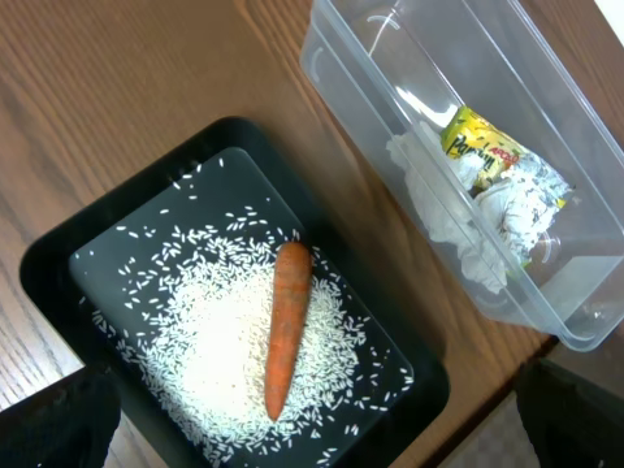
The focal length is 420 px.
Determine whether the point at [593, 434] is positioned at a distance of less than 90 mm from the camera. yes
Determine whether the point at [401, 261] is positioned at a distance of less than 200 mm from the camera. no
Determine whether the point at [300, 68] is positioned at a distance of less than 800 mm from the camera. yes
Determine whether the point at [224, 277] is positioned at a distance of less than 140 mm from the camera. no
Determine whether the point at [139, 189] is positioned at a distance of less than 700 mm from the camera. yes
Determine whether the point at [238, 186] is positioned at a distance of less than 780 mm from the camera. yes
